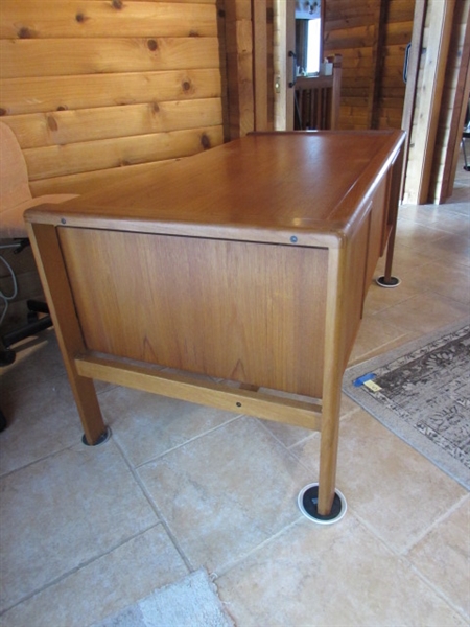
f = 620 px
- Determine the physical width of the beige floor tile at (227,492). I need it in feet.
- Approximately 1.4 feet.
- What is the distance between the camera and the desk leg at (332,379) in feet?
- Approximately 4.7 feet.
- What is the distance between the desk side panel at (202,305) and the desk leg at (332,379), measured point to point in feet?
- Approximately 1.2 feet.
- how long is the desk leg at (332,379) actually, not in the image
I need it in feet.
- Approximately 2.2 feet.
